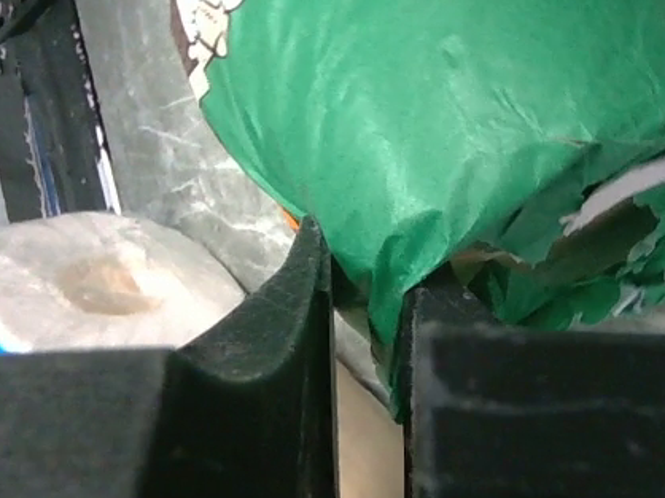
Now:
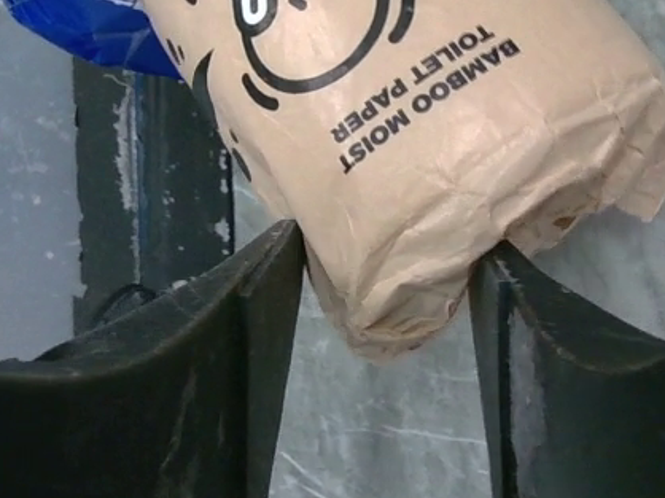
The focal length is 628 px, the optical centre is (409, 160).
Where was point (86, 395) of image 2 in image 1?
on the gripper
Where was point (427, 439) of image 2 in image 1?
out of view
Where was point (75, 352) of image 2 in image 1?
on the gripper
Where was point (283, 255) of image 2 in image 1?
on the gripper
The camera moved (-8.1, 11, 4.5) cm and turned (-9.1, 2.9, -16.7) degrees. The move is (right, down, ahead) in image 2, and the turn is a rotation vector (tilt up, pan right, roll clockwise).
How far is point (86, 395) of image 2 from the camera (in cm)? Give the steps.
Match in image 1: it moves with the camera, so can't triangulate
Depth ≈ 4.7 cm
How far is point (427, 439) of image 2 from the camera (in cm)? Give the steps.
Match in image 1: out of view, so can't triangulate
Depth ≈ 23.4 cm
